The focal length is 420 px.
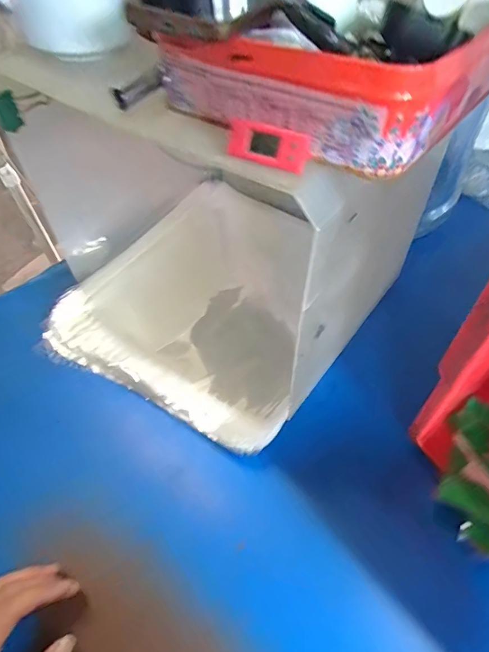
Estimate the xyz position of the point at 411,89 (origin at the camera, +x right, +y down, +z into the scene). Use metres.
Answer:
(0.090, -0.126, 0.236)

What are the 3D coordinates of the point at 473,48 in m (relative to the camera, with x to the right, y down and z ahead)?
(0.134, -0.161, 0.258)

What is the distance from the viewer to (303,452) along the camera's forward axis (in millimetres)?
435

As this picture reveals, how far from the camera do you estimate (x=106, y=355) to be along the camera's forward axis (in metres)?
0.51

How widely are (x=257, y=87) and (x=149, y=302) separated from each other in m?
0.40

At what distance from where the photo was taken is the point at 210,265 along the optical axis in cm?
68.8

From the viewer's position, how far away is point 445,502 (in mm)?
381

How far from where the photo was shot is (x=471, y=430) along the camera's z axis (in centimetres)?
43.7

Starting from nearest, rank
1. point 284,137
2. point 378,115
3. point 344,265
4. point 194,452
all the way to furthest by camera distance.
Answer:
point 378,115 < point 284,137 < point 344,265 < point 194,452

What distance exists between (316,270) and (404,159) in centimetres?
8.7

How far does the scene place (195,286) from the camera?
673 mm

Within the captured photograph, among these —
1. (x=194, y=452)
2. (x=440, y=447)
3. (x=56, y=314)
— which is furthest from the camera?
(x=56, y=314)

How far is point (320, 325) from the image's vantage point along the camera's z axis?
0.38 metres

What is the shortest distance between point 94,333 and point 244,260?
294 mm

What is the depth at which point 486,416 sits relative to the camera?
438 mm

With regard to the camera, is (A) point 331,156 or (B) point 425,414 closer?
(A) point 331,156

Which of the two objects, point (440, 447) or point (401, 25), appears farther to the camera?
point (440, 447)

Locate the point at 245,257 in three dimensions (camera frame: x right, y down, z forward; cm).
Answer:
(0.2, -11.4, 72.6)

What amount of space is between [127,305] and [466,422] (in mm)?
452

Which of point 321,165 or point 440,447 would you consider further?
point 440,447

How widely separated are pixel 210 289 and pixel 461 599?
0.52 m

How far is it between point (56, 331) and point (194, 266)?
227 millimetres

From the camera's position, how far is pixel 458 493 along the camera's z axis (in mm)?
383
